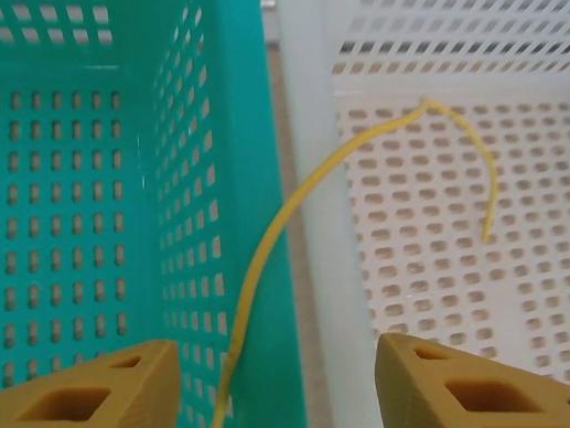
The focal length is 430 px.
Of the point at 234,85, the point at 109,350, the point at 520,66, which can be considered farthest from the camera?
the point at 520,66

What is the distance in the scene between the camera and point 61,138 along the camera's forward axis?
19.2 centimetres

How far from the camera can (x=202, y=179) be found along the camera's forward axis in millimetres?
131

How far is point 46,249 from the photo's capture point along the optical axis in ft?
0.600

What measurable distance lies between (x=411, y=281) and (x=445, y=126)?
9.1cm

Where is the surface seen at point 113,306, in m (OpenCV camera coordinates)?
(-0.075, 0.040, 0.186)

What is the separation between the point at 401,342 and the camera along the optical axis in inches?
3.41

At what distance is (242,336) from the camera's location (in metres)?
0.104

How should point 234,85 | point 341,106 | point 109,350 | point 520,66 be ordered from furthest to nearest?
point 520,66 > point 341,106 > point 109,350 > point 234,85

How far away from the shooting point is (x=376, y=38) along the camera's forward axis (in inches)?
8.00

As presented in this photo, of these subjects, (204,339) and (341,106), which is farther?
(341,106)

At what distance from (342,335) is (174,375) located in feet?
0.131

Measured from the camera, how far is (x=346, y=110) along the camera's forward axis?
0.752 feet

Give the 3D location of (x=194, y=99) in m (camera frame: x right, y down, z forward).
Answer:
(-0.030, -0.037, 0.138)

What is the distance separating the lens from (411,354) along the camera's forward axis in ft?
0.267

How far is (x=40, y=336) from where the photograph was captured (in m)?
0.176

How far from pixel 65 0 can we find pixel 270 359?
0.543ft

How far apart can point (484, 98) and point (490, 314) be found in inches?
4.88

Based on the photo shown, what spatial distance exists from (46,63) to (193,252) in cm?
12.6

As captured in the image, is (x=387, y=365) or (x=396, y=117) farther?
(x=396, y=117)

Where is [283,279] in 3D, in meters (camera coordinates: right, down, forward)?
(0.000, 0.016, 0.106)

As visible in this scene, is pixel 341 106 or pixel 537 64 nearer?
pixel 341 106
